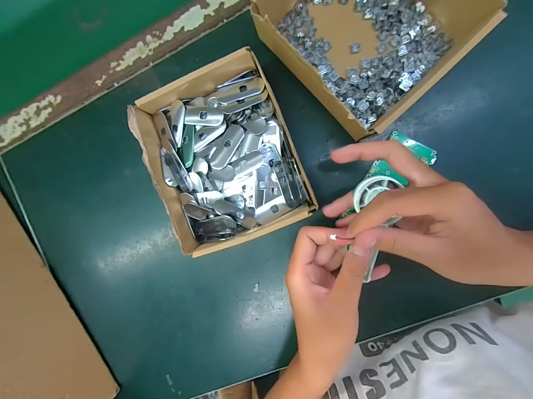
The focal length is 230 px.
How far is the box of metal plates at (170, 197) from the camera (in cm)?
24.3
